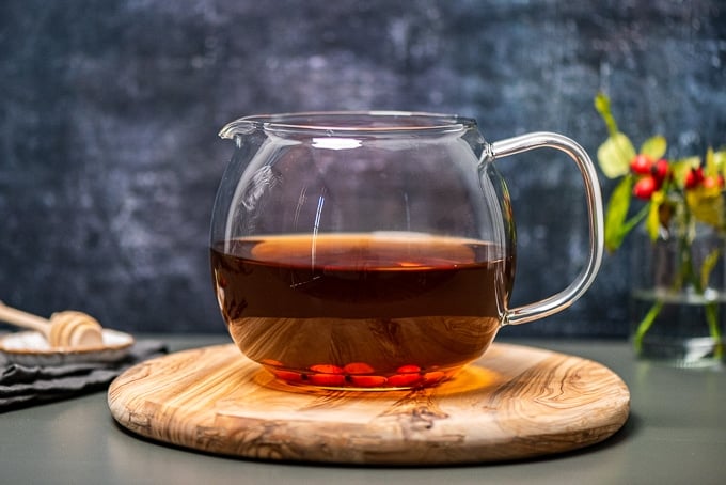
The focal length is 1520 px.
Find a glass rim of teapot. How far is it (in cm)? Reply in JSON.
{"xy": [349, 123], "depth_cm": 78.1}
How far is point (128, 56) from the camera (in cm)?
103.9
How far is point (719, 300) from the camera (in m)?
0.92
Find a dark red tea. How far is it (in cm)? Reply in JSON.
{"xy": [361, 306], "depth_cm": 68.0}
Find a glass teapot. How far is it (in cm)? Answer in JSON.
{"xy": [374, 246], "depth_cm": 69.8}
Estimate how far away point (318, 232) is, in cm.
69.2
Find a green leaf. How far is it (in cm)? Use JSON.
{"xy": [617, 214], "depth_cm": 92.8}
